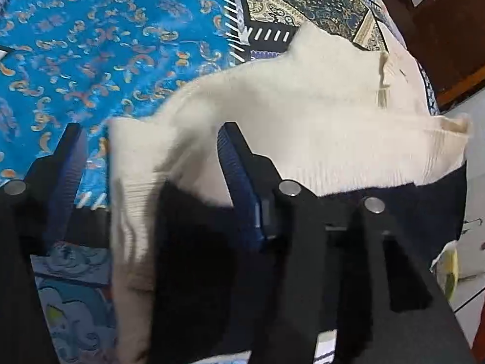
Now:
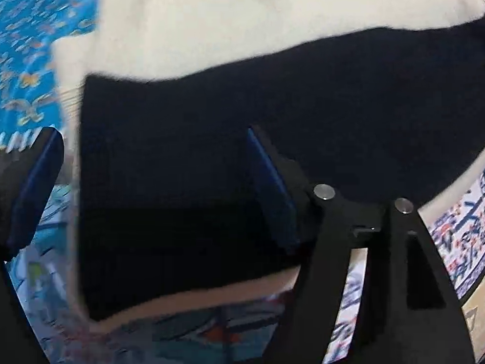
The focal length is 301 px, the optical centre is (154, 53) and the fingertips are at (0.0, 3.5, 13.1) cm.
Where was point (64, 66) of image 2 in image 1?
[125, 150]
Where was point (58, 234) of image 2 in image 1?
[87, 292]
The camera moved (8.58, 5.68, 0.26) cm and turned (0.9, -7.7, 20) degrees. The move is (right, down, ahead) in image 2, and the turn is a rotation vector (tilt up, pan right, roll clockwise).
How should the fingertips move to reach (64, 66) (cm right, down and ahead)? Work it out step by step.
Match in image 1: (125, 150)
Lens distortion: small
With the camera's turn undone = (125, 150) rotated by (-0.9, 7.7, -20) degrees = (201, 153)
Parallax in x = 201 - 64 = 137 px
Pixels from centre = 201 - 154 = 47 px
Depth = (focal length * move right - pixels from centre * move ahead) / parallax = (301 * 8.58 - 47 * 0.26) / 137 = (2582.58 - 12.22) / 137 = 2570.36 / 137 = 18.8 cm
Right of the camera ~ -5.8 cm
Down from the camera ~ 0.8 cm
From the fingertips = (right, down, depth) - fingertips = (-5.8, 0.8, 18.8) - (0.0, 3.5, 13.1) = (-5.8, -2.7, 5.7) cm
Between the fingers? no
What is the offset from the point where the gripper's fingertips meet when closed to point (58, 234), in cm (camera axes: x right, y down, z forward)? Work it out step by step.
Match in image 1: (87, 292)
Lens distortion: too large to triangulate
Depth ~ 14.4 cm
Right of the camera ~ -5.5 cm
Down from the camera ~ 10.3 cm
From the fingertips = (right, down, depth) - fingertips = (-5.5, 10.3, 14.4) - (0.0, 3.5, 13.1) = (-5.5, 6.8, 1.3) cm
Between the fingers? no
